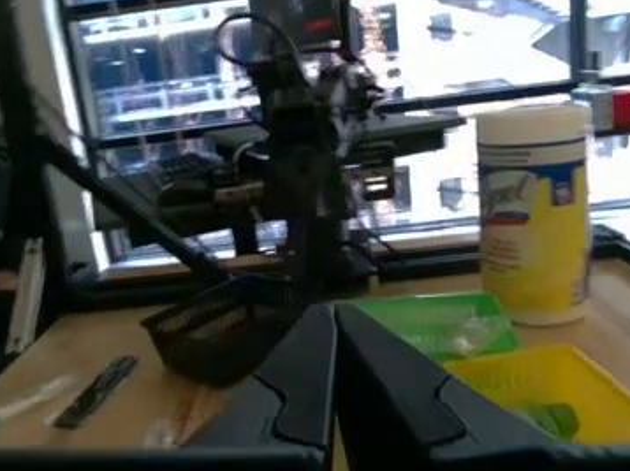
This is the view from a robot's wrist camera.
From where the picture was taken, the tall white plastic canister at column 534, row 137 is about 52.1 cm away.
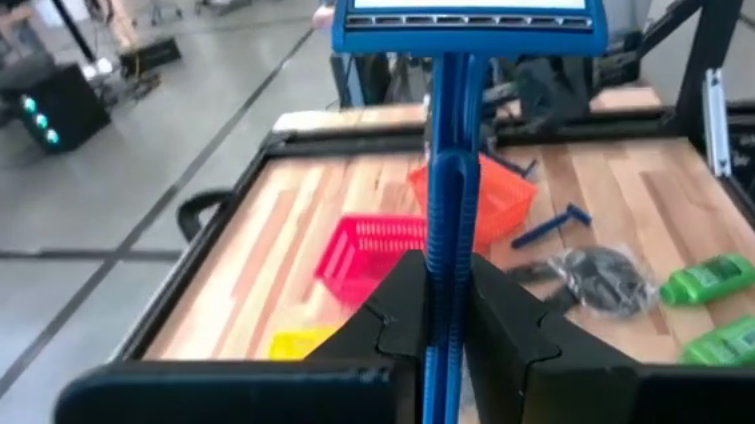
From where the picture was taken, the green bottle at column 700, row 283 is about 45.4 cm away.
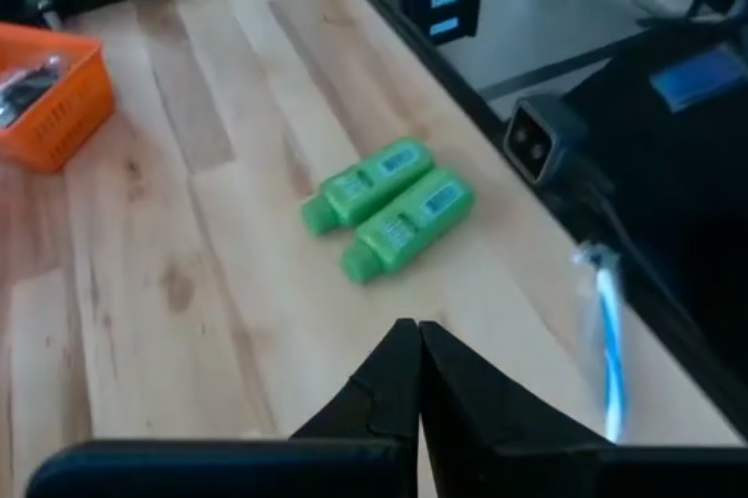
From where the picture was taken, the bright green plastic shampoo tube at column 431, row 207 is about 31.2 cm away.
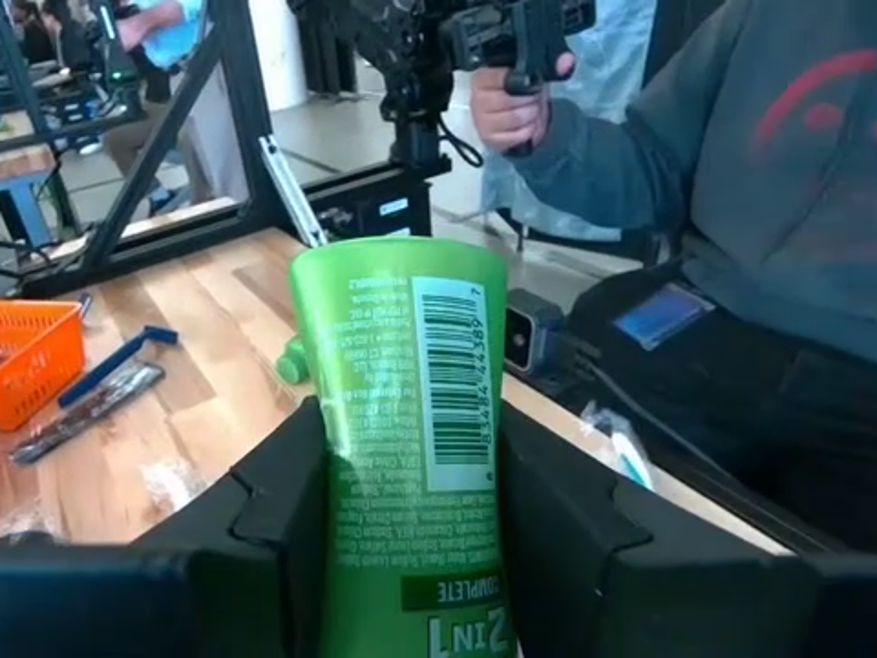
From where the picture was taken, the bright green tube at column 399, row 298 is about 9.0 cm away.
